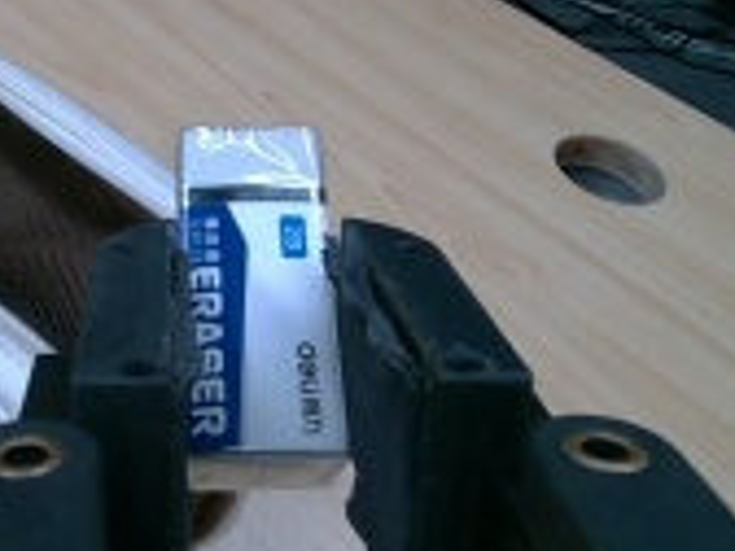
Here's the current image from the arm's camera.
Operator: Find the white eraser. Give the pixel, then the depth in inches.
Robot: (255,303), 4.1in
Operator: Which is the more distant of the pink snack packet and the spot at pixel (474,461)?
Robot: not in frame
